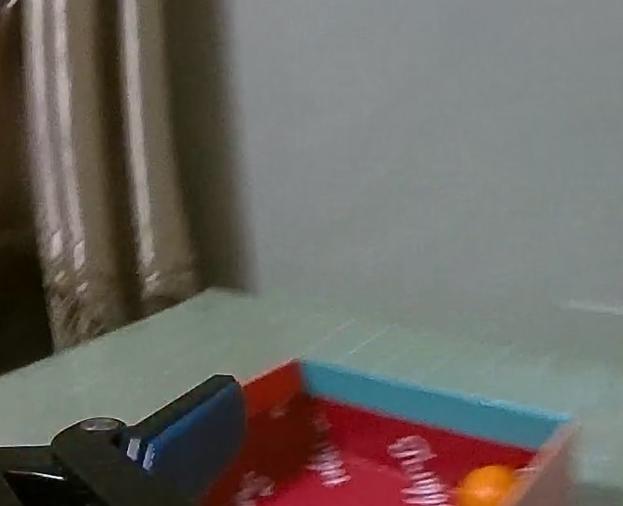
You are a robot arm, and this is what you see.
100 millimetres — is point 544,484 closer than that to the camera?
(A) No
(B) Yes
(A)
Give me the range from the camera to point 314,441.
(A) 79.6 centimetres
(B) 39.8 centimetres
(B)
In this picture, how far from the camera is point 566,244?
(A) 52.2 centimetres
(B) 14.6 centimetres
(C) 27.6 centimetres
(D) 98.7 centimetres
(A)
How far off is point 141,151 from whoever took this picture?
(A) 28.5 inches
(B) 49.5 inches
(A)
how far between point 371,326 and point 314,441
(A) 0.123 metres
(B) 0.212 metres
(B)
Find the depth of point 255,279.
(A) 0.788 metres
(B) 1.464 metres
(A)
